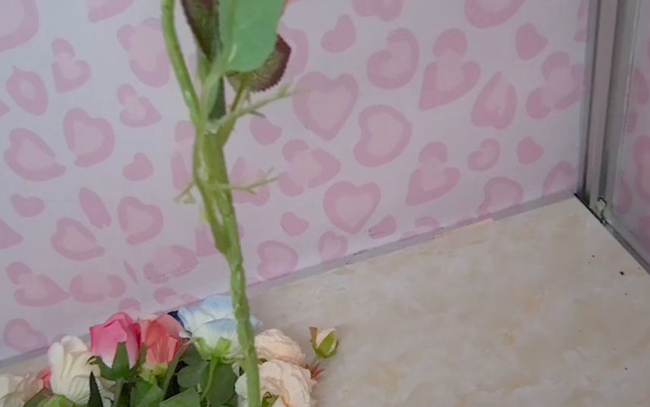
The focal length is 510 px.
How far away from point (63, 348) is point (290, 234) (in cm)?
30.0

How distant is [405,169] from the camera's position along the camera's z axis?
64.2cm

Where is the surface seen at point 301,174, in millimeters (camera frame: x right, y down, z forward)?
(-31, -29, 626)

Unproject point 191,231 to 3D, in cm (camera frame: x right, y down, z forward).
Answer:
(-17.4, 3.7, 64.2)

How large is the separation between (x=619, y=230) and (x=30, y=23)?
2.299ft

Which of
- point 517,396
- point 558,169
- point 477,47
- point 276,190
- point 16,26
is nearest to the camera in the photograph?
point 517,396

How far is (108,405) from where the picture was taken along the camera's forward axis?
48.5 cm

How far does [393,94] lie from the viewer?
0.595m

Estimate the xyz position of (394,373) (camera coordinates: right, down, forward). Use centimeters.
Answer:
(6.8, 16.3, 50.4)

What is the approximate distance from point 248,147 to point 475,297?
11.86 inches

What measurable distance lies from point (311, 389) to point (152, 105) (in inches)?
13.13

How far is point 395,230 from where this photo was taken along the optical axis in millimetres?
682

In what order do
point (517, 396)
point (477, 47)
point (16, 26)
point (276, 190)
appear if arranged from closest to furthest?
point (517, 396) < point (16, 26) < point (477, 47) < point (276, 190)

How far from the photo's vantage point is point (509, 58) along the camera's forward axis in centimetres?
59.6

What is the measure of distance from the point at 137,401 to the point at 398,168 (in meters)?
0.392

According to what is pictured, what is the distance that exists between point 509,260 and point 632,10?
0.852ft

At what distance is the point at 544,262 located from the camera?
1.883 feet

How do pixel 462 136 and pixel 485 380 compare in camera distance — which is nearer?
pixel 485 380

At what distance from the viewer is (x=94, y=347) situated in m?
0.477

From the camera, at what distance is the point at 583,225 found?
60.8cm

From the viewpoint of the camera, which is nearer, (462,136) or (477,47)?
(477,47)

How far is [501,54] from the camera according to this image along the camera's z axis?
1.942 ft

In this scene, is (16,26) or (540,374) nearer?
(540,374)
